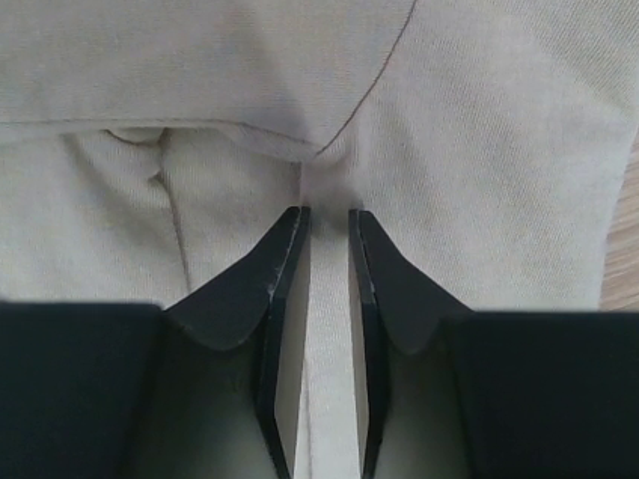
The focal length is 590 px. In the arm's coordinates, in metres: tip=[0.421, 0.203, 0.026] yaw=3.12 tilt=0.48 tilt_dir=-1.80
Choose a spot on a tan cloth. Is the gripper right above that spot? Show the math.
Tan cloth: pixel (386, 2)
Where the gripper would land: (324, 214)
Offset right in the picture: about 0.014 m
Offset up in the picture: about 0.055 m
Picture right, in the arm's axes = (cos(yaw), sin(yaw)) = (cos(3.12), sin(3.12)) = (-1.000, 0.022)
Picture up, in the arm's axes = (-sin(yaw), cos(yaw)) = (-0.022, -1.000)
Move = offset right * picture right + offset up * picture up = 0.014 * (-1.000, 0.022) + 0.055 * (-0.022, -1.000) = (-0.015, -0.055) m
New position = tip + move = (0.421, 0.203) + (-0.015, -0.055) = (0.406, 0.148) m
Distance to move = sqrt((-0.015)^2 + (-0.055)^2) = 0.057 m
Lined up (within 0.02 m)? 0.057 >= 0.02, so no
